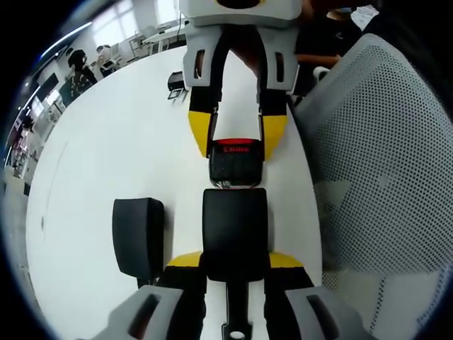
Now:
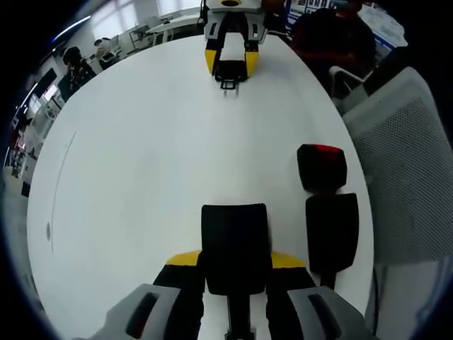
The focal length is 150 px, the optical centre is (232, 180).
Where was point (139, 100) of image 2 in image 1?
[112, 111]
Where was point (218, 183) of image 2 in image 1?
[141, 174]
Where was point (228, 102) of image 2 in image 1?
[169, 107]
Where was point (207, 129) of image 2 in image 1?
[146, 132]
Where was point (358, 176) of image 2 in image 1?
[301, 168]
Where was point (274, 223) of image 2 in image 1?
[177, 211]
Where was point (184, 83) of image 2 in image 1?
[144, 95]
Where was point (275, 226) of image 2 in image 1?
[178, 214]
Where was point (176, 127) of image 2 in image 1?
[127, 132]
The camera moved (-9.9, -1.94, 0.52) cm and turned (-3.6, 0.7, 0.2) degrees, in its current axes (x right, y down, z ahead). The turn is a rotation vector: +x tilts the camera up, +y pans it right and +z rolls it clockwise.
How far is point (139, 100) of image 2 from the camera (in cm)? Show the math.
In image 1: (112, 111)
Lens distortion: too large to triangulate
Depth by eye ≈ 20.3 cm
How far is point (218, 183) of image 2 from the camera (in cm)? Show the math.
In image 1: (141, 174)
Lens distortion: too large to triangulate
Depth by eye ≈ 15.3 cm
